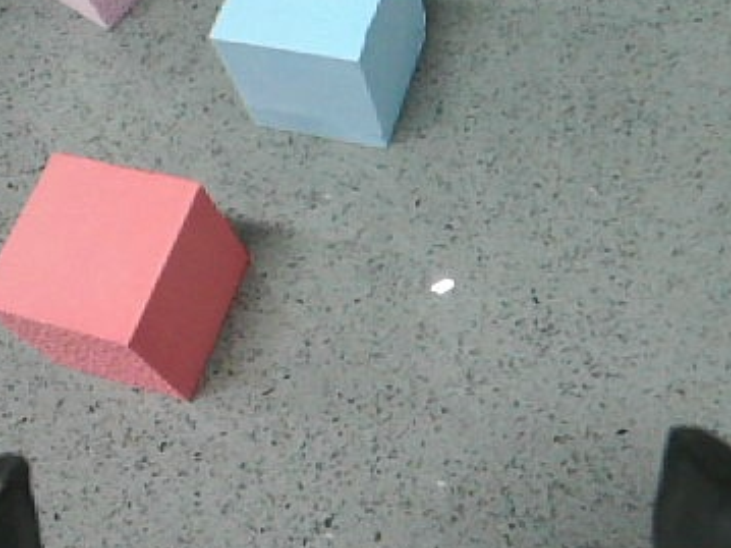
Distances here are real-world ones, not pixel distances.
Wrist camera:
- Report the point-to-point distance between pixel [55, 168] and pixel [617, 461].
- 8.6in
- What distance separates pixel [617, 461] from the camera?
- 13.3in
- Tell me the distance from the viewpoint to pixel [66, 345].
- 13.7in
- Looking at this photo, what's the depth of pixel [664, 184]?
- 14.8in
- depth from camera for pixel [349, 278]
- 15.1in
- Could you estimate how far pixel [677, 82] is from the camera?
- 15.5in
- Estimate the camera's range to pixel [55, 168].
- 13.9in
